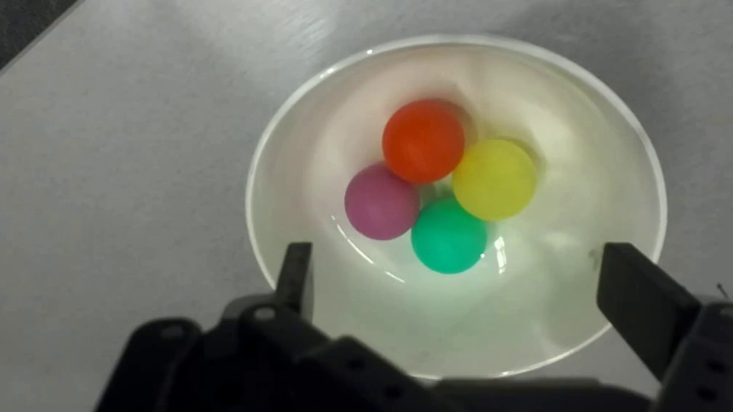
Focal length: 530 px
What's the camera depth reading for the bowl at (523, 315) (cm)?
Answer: 28.4 cm
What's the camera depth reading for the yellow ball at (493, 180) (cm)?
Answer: 25.7 cm
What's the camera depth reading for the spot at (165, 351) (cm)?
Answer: 10.2 cm
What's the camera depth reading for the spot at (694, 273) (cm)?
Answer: 31.5 cm
